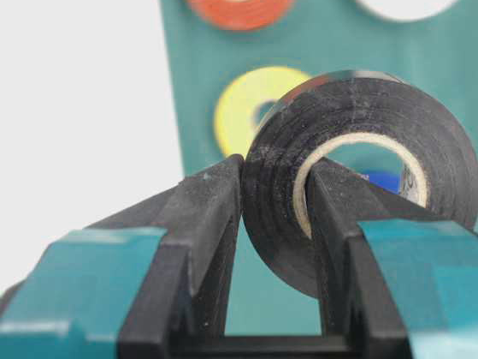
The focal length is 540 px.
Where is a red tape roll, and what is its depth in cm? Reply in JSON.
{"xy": [231, 9], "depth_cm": 35.8}
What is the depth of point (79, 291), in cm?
7.4
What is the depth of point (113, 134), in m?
0.387
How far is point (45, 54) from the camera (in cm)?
38.5
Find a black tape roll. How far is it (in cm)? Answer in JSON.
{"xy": [348, 106], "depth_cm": 13.6}
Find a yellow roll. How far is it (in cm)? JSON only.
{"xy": [259, 86], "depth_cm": 36.2}
